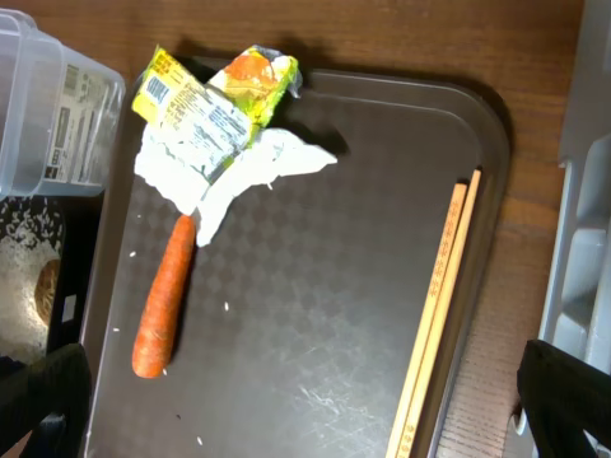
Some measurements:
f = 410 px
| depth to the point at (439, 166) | 261 mm |
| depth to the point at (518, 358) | 247 mm |
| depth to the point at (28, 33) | 275 mm |
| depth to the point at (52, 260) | 379 mm |
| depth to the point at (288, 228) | 301 mm |
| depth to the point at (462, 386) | 258 mm |
